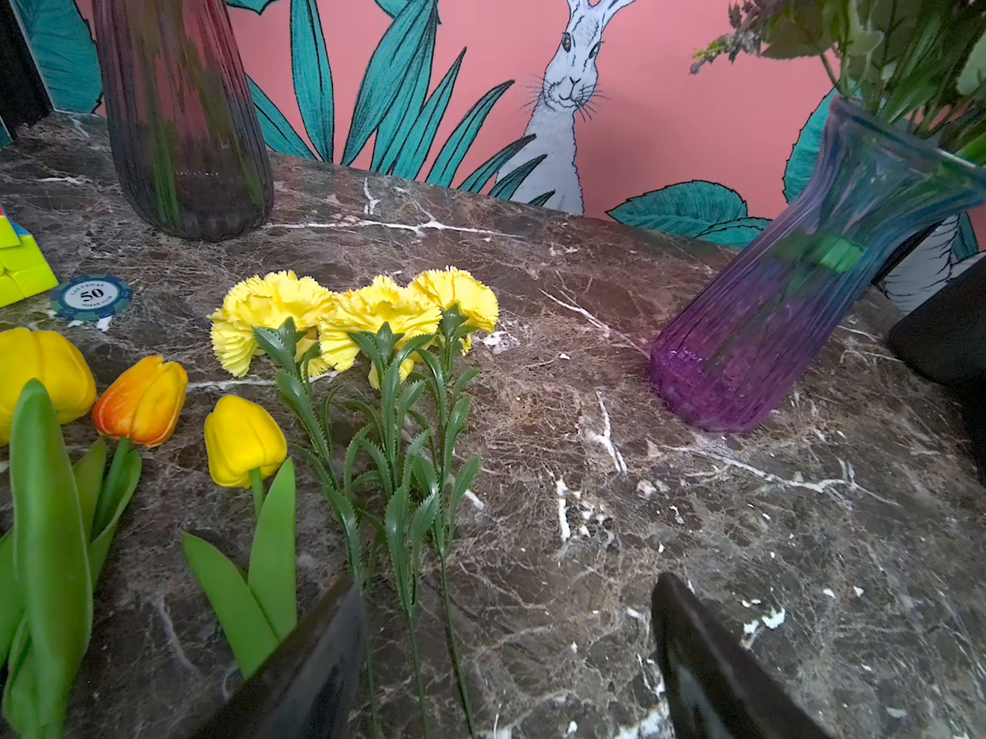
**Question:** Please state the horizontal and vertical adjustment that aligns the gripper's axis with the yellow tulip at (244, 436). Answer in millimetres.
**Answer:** 129 millimetres left; 37 millimetres down.

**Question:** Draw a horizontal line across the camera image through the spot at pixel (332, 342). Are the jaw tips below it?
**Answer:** Yes.

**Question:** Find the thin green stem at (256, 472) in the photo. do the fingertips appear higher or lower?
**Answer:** Lower.

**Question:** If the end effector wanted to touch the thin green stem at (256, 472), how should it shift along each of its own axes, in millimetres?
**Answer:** 124 millimetres left; 54 millimetres down; 101 millimetres forward.

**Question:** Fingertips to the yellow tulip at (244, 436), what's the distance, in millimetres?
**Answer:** 171 millimetres.

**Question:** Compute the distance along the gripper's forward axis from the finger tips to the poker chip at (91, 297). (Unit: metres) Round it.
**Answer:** 0.19 metres.

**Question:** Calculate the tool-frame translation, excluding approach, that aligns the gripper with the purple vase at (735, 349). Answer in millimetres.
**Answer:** 170 millimetres right; 44 millimetres down.

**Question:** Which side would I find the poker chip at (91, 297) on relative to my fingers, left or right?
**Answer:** Left.

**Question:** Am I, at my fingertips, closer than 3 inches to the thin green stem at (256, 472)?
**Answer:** No.

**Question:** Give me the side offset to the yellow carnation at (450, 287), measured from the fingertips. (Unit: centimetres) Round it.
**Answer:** 4 centimetres left.

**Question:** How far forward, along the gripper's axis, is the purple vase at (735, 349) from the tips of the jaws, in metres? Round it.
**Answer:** 0.21 metres.

